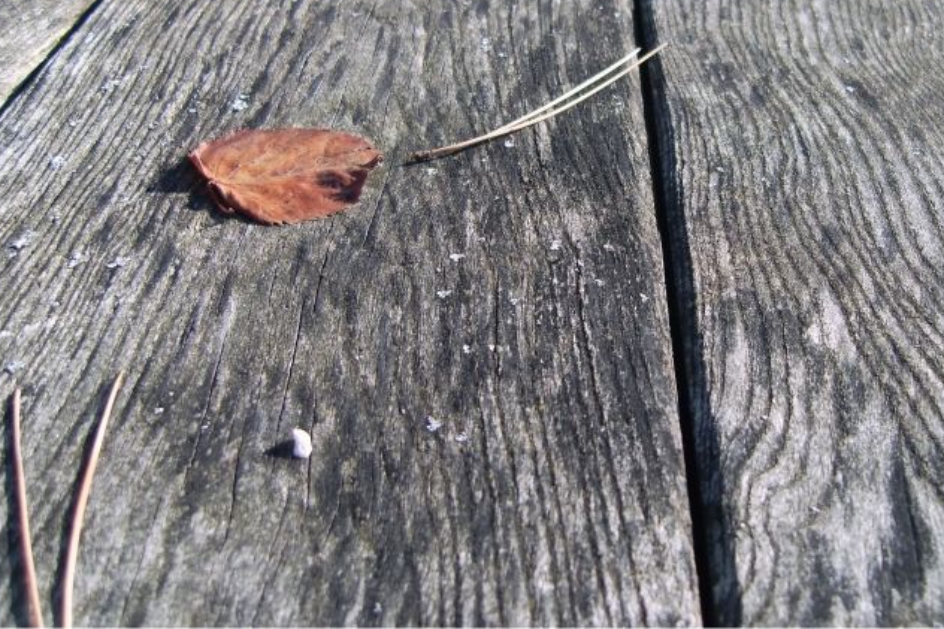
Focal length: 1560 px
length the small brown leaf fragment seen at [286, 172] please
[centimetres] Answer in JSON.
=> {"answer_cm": 3.7}
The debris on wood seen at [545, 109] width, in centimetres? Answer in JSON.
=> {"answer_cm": 0.3}
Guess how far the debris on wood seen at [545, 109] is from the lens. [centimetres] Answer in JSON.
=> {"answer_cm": 32.8}
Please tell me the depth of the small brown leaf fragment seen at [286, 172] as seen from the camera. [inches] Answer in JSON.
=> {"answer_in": 12.2}
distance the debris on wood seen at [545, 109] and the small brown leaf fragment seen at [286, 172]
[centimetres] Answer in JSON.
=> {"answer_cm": 5.6}
